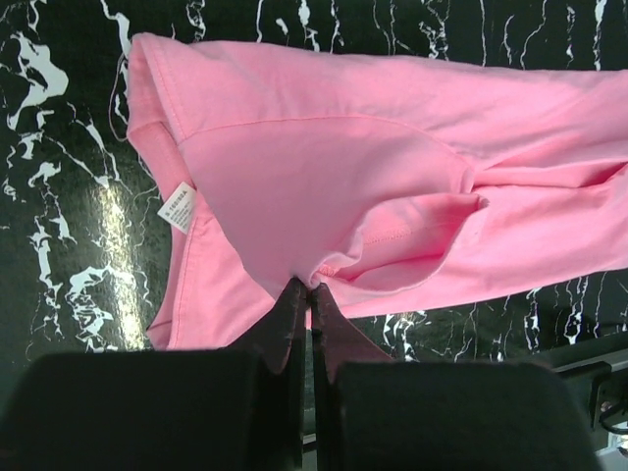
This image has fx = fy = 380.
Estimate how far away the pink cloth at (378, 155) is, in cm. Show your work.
Physical span: about 20.7 cm
Endpoints: (378, 57), (378, 313)
Span in pixels = 313 - 57 = 256 px
Depth = focal length * physical span / span in pixels = 380 * 20.7 / 256 = 30.7 cm
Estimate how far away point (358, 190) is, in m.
0.280
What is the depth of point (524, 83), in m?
0.332
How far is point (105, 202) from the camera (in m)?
0.268
